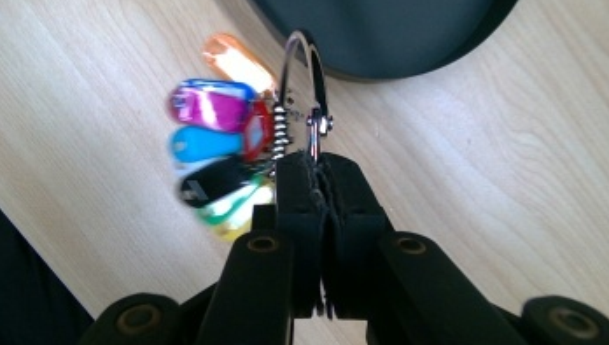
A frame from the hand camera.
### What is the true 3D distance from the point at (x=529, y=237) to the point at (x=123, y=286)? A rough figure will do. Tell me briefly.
Estimated: 26 cm.

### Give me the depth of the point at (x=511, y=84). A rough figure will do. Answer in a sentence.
The camera is 24 cm from the point at (x=511, y=84).

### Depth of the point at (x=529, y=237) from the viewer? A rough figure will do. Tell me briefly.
Somewhere near 25 cm.

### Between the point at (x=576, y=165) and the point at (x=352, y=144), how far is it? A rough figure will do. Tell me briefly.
About 14 cm apart.

